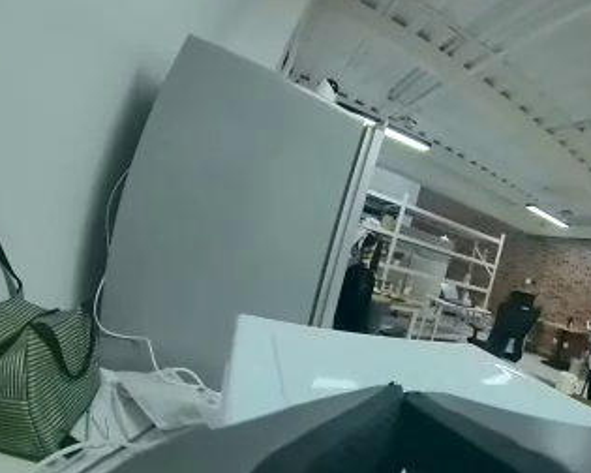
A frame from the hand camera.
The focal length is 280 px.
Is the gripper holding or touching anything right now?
The gripper doesn't appear to be holding anything, though its dark jaws are right in front of a glossy white surface.
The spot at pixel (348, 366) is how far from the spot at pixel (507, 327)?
~10.7 feet
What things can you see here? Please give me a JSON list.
["large grey cabinet-like object", "green striped bag", "white cable", "glossy white surface", "dark gripper jaws", "white shelving rack", "dark chair", "brick wall", "ceiling lights"]
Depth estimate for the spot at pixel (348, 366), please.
~1.1 feet
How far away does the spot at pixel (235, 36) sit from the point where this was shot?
~4.4 feet
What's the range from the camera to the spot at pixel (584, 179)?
~8.4 feet
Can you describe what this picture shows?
It is a tilted view of a workshop-like room, with a glossy white surface and a large grey cabinet-like object up close, a striped green bag to the left, and shelving, a dark chair and a brick wall in the background.
